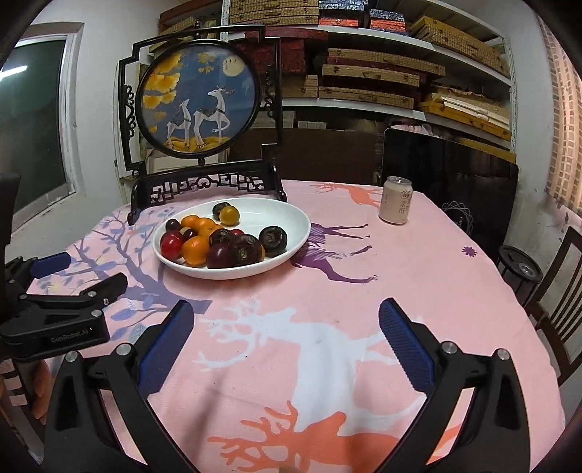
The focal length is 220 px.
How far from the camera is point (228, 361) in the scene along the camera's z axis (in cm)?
18.1

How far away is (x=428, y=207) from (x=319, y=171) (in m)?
0.750

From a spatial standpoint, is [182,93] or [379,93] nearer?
[182,93]

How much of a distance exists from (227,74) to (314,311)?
0.521 meters

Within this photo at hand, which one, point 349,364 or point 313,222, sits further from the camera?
point 313,222

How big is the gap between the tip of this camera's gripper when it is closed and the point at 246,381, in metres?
0.102

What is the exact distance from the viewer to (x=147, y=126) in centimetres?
40.3

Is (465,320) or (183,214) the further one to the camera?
(183,214)

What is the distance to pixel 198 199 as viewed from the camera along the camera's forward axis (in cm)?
53.9

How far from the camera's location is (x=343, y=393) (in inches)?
5.95

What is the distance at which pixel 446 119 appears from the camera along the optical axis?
896 millimetres

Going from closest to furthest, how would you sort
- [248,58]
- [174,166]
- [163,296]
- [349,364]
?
[349,364]
[163,296]
[248,58]
[174,166]

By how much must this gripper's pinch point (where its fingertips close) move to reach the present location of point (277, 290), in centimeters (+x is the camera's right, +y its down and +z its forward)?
(-1.3, 2.8, 13.8)

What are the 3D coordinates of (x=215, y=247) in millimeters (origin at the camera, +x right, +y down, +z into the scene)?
(-90, 13, 269)

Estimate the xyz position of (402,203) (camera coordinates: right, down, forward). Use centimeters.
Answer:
(22.9, -6.8, 40.3)

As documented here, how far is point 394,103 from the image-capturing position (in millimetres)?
935

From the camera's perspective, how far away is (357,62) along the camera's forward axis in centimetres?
90.8

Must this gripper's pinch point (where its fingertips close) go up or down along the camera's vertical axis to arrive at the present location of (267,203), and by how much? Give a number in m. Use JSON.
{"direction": "up", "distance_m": 0.104}

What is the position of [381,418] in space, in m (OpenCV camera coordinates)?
(0.075, 0.146, 0.124)

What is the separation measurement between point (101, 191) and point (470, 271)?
1652 millimetres

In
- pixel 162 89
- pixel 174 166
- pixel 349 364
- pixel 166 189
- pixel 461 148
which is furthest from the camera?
pixel 174 166

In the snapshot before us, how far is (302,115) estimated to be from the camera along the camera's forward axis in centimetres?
113.9

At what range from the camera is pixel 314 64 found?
1.009 m

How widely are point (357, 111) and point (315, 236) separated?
105.4cm

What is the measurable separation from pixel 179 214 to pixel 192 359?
0.292 meters

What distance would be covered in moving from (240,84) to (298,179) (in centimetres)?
80.7

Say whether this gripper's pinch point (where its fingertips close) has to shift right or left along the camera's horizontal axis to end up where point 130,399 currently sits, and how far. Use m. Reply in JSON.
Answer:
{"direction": "left", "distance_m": 0.045}
